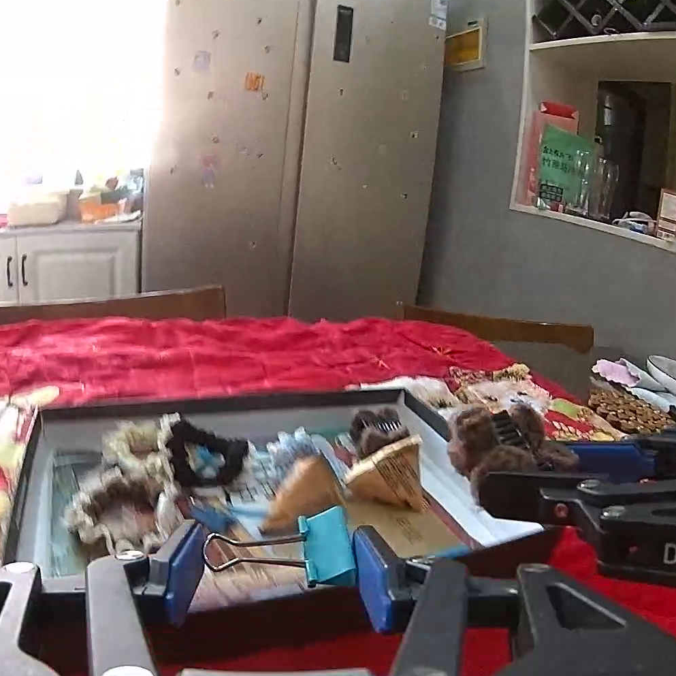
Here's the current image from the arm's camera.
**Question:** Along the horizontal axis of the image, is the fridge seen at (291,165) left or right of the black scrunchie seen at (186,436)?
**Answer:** Right

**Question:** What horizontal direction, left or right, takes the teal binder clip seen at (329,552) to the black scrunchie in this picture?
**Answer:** Left

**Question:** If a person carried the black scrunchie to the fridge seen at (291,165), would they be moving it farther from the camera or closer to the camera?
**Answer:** Farther

